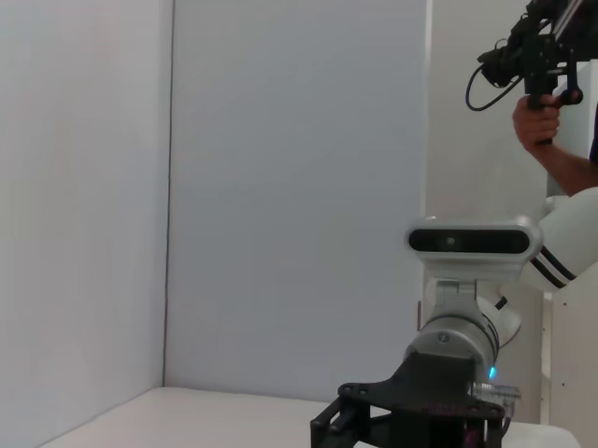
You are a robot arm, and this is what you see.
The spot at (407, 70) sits 32 in from the camera.
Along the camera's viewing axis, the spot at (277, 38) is 34 in out.
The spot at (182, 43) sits 35 in from the camera.
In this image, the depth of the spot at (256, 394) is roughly 35 in.
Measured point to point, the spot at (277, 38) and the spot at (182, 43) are 6 in apart.
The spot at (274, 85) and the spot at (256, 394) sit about 19 in from each other.
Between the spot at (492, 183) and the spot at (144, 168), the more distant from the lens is the spot at (492, 183).
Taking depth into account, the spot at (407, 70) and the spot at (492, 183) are 23 in apart.
